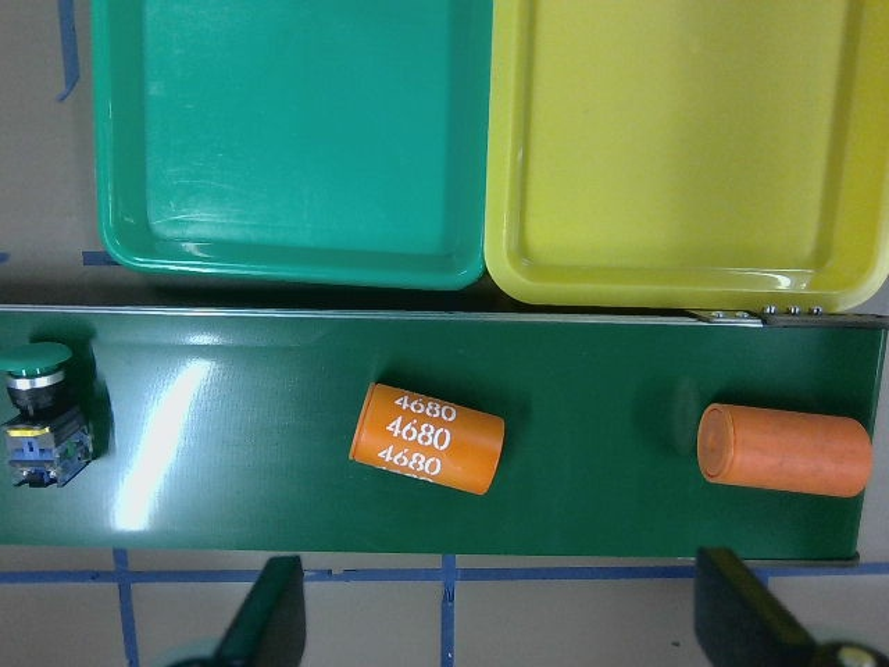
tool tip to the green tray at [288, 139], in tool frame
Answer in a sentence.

Expressed in the hand's own frame, the displacement to the green tray at [288, 139] is 4.6 inches to the left, 6.1 inches up and 11.0 inches forward.

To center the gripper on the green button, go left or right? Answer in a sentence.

Compared with the jaws, the green button is off to the left.

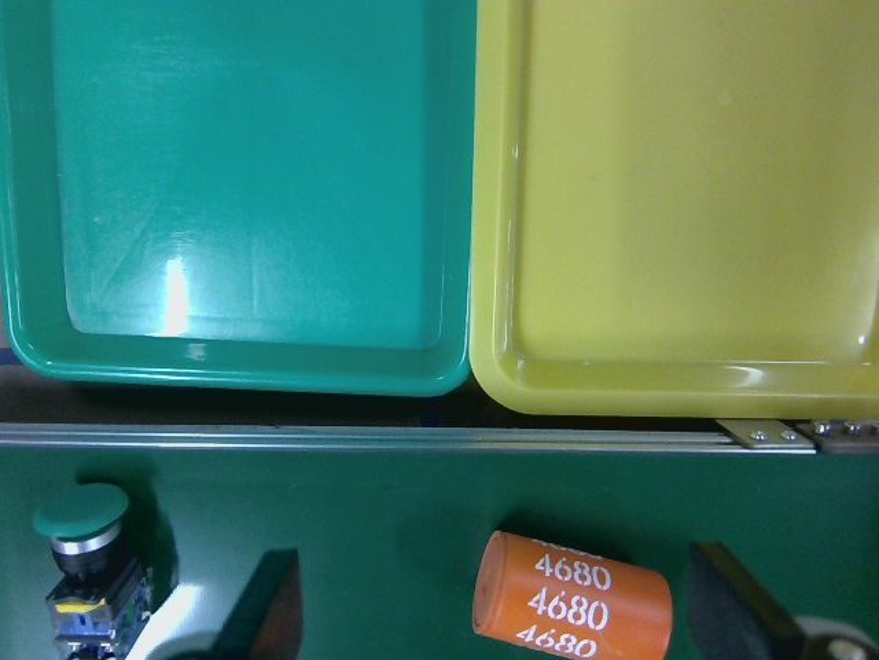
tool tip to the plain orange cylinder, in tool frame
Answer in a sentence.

Expressed in the hand's own frame, the displacement to the plain orange cylinder is 1.4 inches to the right, 2.9 inches down and 4.5 inches forward.

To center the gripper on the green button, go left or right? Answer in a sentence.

Compared with the jaws, the green button is off to the left.

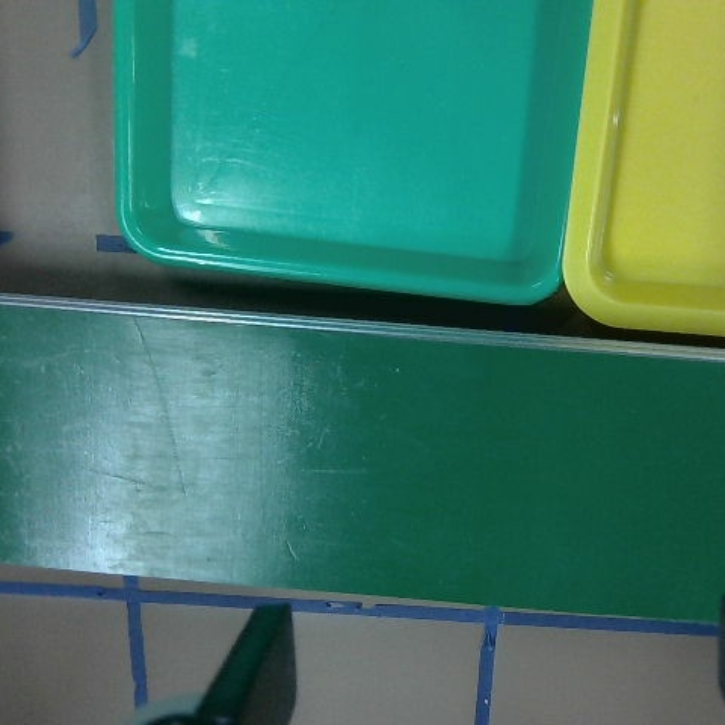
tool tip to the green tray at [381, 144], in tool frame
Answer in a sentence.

Expressed in the hand's own frame, the displacement to the green tray is 2.0 inches to the left, 6.0 inches up and 9.8 inches forward.

